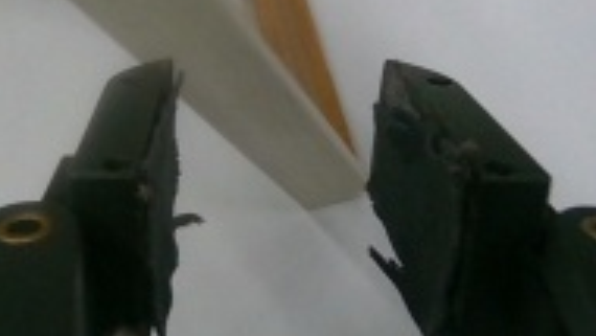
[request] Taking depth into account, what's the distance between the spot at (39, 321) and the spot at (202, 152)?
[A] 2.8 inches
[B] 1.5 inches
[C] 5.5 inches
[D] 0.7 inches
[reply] C
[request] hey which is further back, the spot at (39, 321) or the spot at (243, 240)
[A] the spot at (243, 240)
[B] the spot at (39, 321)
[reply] A
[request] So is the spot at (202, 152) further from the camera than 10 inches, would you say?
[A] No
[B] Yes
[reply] A
